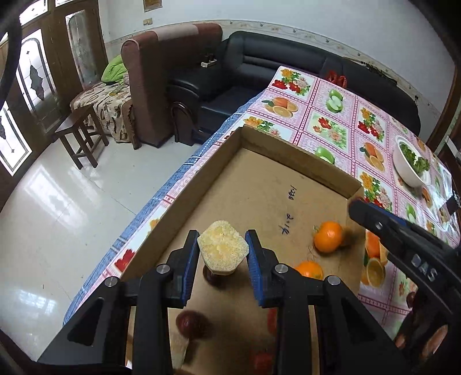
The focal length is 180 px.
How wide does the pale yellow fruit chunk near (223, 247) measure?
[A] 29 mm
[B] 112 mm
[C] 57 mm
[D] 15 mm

[A]

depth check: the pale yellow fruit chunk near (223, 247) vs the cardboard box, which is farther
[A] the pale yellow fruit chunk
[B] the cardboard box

[B]

